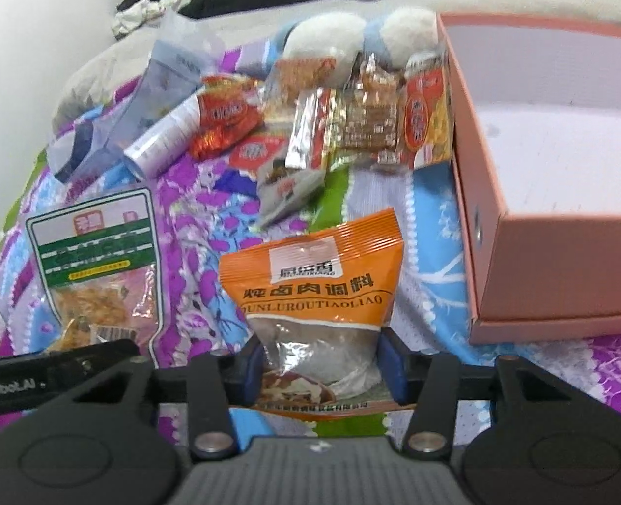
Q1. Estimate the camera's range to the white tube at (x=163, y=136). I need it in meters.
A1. Roughly 0.431 m.

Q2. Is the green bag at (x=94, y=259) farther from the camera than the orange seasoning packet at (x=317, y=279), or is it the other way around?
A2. The green bag.

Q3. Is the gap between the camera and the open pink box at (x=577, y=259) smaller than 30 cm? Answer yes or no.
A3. Yes.

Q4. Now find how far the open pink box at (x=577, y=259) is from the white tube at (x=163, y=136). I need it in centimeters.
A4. Roughly 45.7 cm.

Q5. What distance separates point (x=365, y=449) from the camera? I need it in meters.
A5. Roughly 0.054 m.

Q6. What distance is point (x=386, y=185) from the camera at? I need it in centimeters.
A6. Roughly 32.6 cm.

